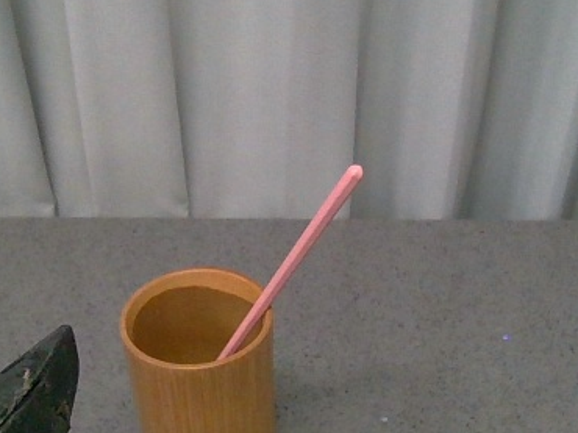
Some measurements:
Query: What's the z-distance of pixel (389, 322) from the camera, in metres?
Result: Roughly 0.516 m from the viewpoint.
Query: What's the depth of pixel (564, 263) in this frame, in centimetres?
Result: About 59.3 cm from the camera.
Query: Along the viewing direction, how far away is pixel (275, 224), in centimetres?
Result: About 63.7 cm.
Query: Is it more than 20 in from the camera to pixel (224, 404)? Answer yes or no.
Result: No
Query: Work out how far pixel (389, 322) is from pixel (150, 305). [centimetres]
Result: 23.6 cm
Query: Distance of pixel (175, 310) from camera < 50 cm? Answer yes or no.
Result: Yes
